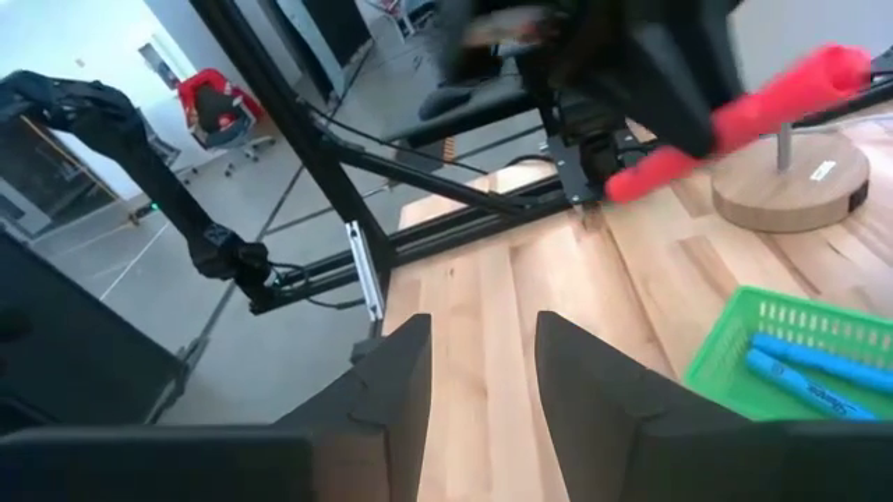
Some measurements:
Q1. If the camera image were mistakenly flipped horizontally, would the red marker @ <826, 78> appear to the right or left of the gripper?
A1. left

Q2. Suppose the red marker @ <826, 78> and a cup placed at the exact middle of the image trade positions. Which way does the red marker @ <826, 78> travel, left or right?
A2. left

